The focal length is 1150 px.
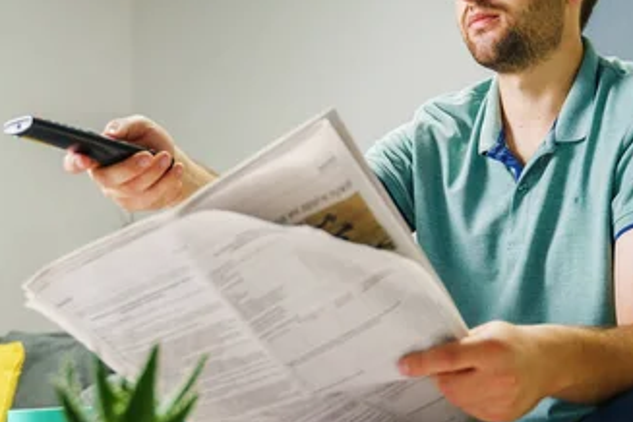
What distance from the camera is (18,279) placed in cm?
442

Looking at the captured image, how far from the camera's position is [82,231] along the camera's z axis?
15.5 ft

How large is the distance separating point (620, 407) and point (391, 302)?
0.32 meters

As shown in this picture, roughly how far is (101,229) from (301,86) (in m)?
1.10

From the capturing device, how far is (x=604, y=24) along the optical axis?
141 inches

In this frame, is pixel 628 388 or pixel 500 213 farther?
pixel 500 213

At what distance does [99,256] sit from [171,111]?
13.3ft

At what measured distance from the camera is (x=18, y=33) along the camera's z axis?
449cm

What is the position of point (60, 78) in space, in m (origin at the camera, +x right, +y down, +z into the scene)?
(-1.03, -0.54, 4.66)

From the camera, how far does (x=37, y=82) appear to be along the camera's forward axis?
4552 millimetres

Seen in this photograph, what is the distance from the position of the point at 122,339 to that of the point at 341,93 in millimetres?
3393

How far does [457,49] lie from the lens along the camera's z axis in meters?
3.93

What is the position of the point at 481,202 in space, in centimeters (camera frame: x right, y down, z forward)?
(21, -1, 143)

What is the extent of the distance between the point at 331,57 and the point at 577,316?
3095 millimetres

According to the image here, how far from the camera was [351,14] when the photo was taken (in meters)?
4.25

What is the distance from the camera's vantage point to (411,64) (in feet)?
13.3

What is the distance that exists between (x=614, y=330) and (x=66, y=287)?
1.72 feet

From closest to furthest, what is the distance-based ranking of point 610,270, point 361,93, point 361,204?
point 361,204 < point 610,270 < point 361,93

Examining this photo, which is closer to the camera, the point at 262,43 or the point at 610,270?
the point at 610,270

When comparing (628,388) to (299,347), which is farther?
(628,388)

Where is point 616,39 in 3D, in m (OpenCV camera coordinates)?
(0.93, -0.53, 3.55)

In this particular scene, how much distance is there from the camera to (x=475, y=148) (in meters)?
1.48

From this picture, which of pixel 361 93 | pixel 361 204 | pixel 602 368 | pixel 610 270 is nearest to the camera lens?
pixel 361 204
